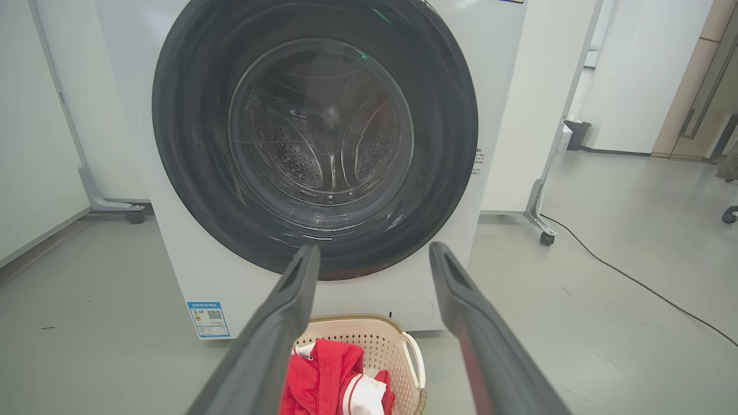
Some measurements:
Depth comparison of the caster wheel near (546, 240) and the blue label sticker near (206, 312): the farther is the caster wheel.
